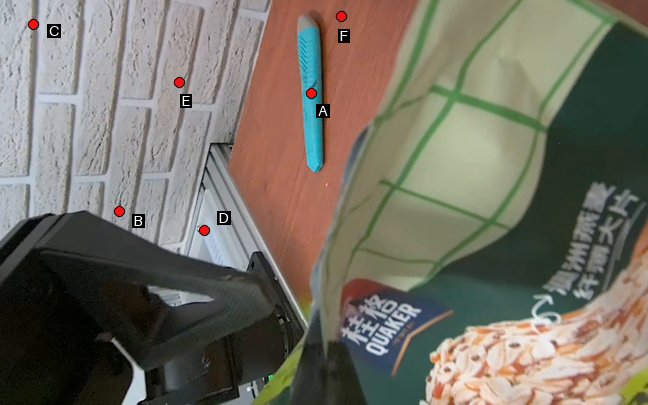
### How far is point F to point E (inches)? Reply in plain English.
11.1 in

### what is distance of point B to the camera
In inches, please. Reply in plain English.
It's roughly 25.4 in from the lens.

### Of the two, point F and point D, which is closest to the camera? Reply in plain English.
Point F, I think.

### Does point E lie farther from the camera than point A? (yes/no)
Yes

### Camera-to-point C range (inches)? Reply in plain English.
17.3 in, roughly.

